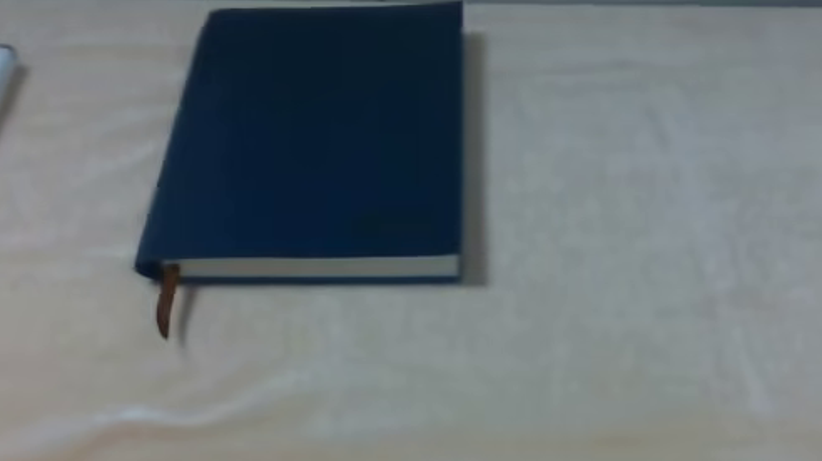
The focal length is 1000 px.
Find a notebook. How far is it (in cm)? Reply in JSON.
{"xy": [313, 166], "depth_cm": 52.1}
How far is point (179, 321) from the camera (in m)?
0.481
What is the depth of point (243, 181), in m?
0.516
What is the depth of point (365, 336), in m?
0.476
